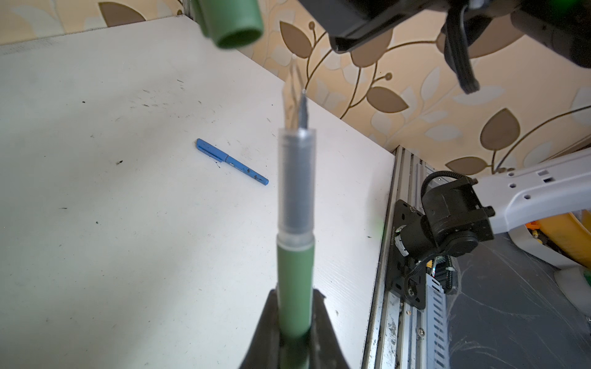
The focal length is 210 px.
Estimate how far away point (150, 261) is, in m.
0.245
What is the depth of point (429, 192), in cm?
33.7
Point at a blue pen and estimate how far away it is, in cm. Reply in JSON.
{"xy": [204, 146], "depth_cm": 34.9}
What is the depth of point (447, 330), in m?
0.330
